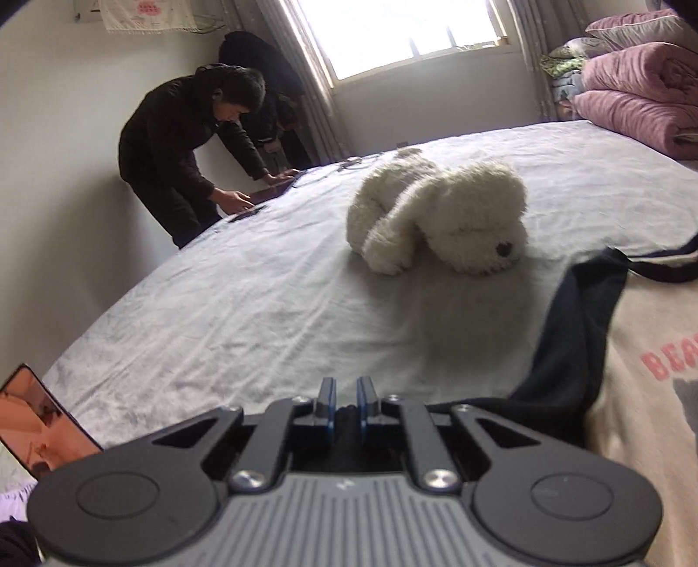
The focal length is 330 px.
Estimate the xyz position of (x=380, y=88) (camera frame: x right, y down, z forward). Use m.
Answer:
(0.260, -1.575, 1.958)

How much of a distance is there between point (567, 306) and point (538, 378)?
0.076 meters

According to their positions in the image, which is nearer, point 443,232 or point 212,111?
point 443,232

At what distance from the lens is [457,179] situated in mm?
300

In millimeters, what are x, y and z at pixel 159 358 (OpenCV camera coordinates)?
(-269, 74, 419)

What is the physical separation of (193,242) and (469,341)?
3.547 ft

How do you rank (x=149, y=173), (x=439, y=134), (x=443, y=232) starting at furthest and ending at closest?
(x=439, y=134) → (x=149, y=173) → (x=443, y=232)

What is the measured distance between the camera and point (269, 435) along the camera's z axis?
7.8 cm

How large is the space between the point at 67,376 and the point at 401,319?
707mm

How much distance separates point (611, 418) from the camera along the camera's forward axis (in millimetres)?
138

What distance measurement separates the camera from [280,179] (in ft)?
4.694

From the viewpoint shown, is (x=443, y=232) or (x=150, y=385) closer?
(x=443, y=232)

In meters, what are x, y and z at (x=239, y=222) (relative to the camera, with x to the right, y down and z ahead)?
(-0.352, -0.287, 1.041)

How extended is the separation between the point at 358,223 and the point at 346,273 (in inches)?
3.12

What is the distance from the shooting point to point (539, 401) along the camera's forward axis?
0.170 m

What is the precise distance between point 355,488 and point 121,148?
1642 mm

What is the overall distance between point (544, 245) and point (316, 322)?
0.281m

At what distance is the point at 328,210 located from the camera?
743mm

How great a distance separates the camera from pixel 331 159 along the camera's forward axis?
7.444ft

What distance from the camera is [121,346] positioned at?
52.6cm

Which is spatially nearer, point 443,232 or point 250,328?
point 443,232

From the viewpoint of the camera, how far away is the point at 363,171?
3.426 ft

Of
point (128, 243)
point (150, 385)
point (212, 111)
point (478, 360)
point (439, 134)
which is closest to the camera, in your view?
point (478, 360)
